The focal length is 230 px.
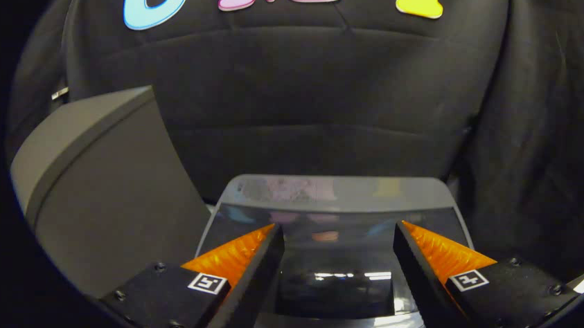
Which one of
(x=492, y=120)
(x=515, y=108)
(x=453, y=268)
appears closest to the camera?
(x=453, y=268)

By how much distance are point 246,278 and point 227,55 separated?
621 mm

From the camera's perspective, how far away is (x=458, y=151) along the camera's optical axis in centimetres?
67.9

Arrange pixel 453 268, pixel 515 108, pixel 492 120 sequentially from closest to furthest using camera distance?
pixel 453 268
pixel 515 108
pixel 492 120

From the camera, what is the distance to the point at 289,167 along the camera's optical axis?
0.789m

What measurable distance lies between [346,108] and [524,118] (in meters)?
0.577

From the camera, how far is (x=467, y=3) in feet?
1.064

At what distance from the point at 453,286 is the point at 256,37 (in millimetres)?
641

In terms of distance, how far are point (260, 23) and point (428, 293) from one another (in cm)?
64.3

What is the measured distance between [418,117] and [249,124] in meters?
0.530

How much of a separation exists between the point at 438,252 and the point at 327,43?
574 mm

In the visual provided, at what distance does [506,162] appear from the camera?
486 millimetres

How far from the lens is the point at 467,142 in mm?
650

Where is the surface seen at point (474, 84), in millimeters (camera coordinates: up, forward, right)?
(277, 498, 565)

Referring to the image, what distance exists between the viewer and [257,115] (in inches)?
26.23

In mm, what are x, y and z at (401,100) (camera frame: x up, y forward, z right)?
(210, 580, 315)

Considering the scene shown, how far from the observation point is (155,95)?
2.087 ft

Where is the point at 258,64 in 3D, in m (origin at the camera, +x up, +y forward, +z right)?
(0.304, 0.557, -0.104)

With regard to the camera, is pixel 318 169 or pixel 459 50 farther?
pixel 318 169

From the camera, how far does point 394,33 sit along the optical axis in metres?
0.451

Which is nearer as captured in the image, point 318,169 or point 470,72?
point 470,72

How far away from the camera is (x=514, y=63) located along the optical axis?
36.4cm

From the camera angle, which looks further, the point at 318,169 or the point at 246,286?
the point at 318,169
